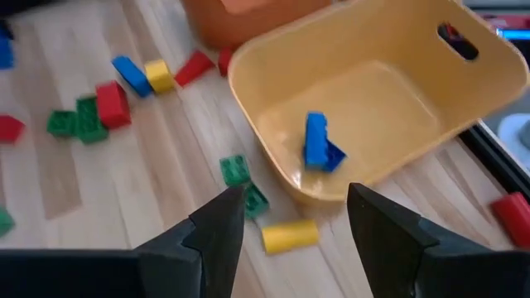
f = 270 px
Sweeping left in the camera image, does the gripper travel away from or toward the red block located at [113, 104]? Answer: toward
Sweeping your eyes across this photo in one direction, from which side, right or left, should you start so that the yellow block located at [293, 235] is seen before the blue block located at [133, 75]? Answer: right
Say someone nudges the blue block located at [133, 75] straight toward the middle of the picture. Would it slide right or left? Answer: right
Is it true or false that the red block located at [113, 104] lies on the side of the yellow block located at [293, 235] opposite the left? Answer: false
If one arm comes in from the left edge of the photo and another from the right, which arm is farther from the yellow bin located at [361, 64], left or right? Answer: left
